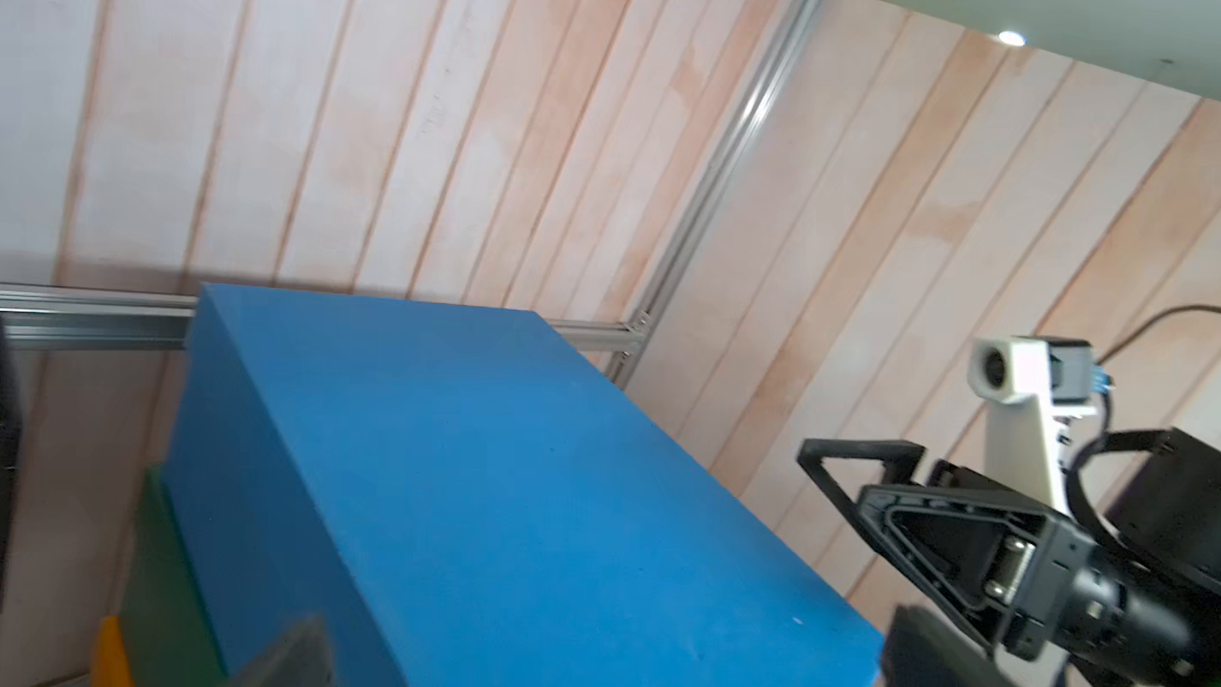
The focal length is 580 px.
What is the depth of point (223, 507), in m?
0.27
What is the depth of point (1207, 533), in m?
0.27
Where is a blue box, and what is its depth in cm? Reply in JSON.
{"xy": [592, 646], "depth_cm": 21.8}
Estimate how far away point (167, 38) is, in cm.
38.4
